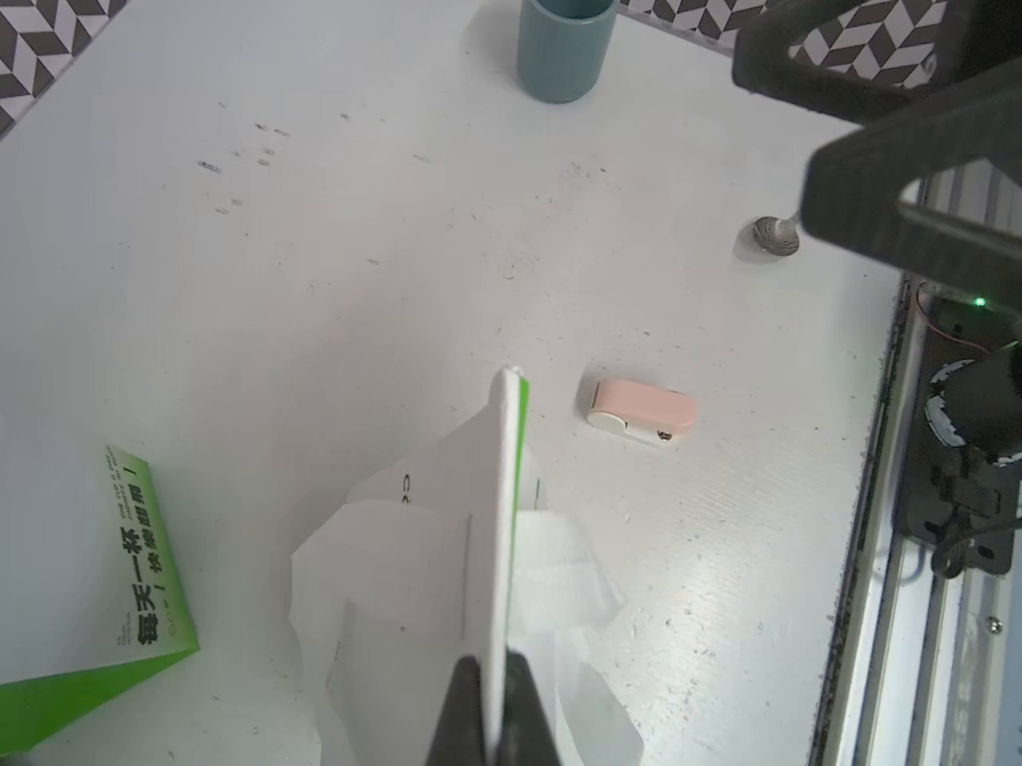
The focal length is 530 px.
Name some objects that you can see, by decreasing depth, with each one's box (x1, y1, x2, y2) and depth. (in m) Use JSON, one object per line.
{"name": "small metal knob", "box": [752, 215, 800, 257], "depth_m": 0.410}
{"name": "pink plastic device", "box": [587, 378, 697, 446], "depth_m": 0.341}

